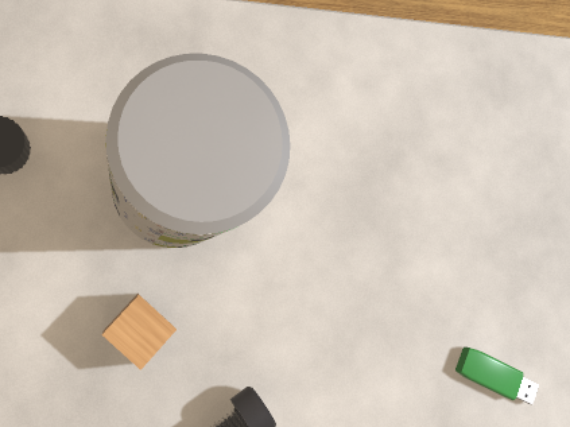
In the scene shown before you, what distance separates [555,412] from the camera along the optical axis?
0.379 meters

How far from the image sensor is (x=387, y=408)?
0.354 m

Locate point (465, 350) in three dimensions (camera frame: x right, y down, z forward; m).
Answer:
(0.101, 0.077, 0.364)

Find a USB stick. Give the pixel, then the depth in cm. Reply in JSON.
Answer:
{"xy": [496, 376], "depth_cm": 36.3}

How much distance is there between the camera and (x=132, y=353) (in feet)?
0.980

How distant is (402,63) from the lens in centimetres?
37.7

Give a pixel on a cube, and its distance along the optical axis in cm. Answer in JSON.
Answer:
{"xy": [139, 332], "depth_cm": 30.0}

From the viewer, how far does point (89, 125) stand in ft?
1.074

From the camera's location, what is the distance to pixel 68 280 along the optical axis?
0.318m

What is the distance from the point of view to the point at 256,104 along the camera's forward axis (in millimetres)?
224

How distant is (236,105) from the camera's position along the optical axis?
0.222m

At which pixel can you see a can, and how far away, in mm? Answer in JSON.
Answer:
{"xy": [194, 150], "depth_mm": 217}
